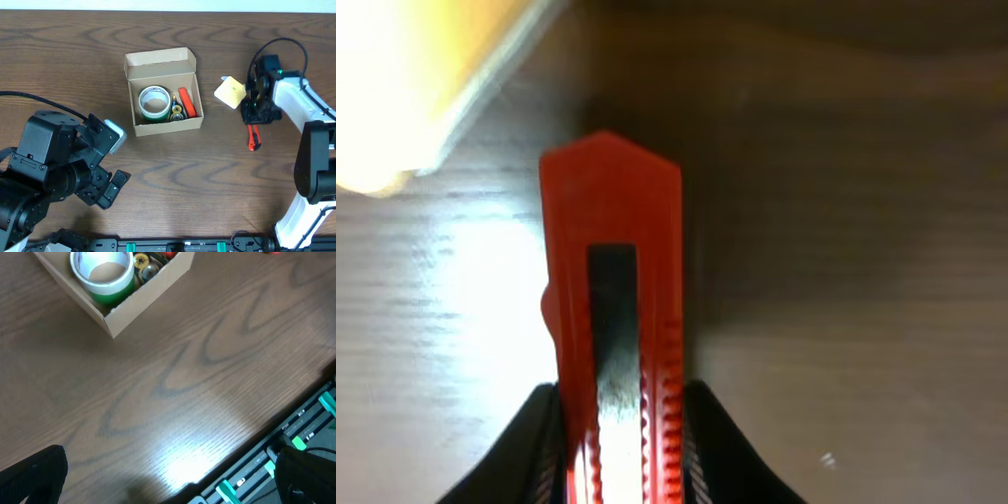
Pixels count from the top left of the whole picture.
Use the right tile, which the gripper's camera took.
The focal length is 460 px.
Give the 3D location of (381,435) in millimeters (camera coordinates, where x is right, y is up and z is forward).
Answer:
(-78, -50, 115)

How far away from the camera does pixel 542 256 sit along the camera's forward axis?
0.320ft

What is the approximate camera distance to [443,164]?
0.087 metres

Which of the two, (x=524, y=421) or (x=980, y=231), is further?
(x=980, y=231)

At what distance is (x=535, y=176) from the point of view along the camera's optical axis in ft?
0.295

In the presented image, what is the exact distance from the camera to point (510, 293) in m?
0.100

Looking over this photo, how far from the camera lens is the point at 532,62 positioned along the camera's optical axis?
0.266ft

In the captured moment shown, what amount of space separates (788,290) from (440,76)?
0.268 feet

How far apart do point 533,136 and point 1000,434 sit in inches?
5.66

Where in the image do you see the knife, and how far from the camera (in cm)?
(615, 210), 7.4 cm

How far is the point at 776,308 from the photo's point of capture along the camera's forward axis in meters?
0.108

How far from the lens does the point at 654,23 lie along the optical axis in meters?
0.081

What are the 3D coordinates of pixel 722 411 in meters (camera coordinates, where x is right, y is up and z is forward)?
(0.009, -0.029, 0.082)

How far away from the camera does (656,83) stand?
3.35 inches

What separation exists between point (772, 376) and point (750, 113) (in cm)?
6.5

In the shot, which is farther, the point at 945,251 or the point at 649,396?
the point at 945,251

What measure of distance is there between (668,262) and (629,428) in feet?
0.104

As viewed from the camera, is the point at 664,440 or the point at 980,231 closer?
the point at 664,440
